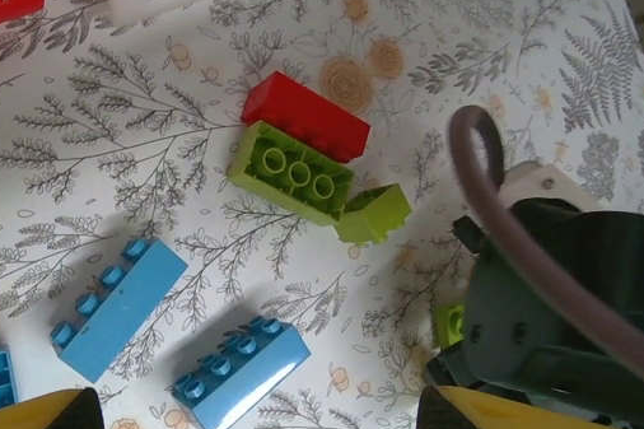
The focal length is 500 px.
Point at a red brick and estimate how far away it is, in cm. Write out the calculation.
Location: (304, 115)
Opposite edges: (250, 93), (366, 140)
Size in the image = √((366 − 250)² + (140 − 93)²) = 125 px
Real size ≈ 6.9 cm
Depth = focal length × real size ÷ size in the image = 500 × 6.9 ÷ 125 = 27.6 cm
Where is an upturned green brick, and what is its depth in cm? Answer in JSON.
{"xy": [290, 172], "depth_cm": 27.0}
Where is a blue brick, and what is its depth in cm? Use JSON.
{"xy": [241, 376], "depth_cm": 22.9}
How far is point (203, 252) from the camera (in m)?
0.260
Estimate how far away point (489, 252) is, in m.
0.170
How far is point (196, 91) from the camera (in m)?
0.265
